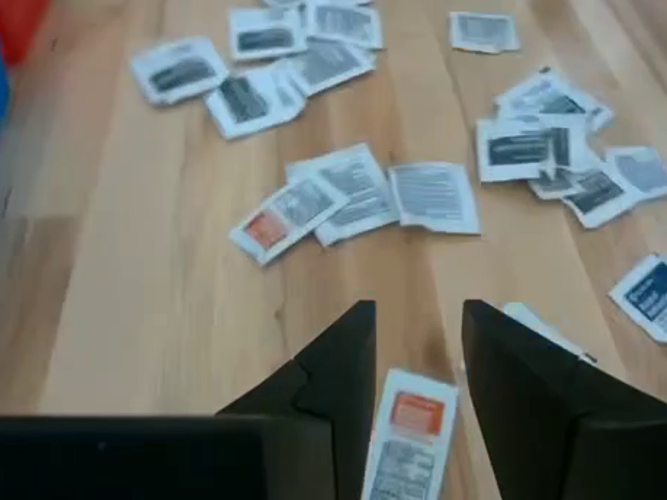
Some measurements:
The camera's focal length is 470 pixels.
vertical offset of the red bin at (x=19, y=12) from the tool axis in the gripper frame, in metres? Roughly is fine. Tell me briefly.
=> It's 0.09 metres up.
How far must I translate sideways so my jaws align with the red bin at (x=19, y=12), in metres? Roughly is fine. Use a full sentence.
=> The sideways correction needed to align the end effector with the red bin is 0.22 metres left.
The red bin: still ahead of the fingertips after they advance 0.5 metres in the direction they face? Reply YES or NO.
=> NO
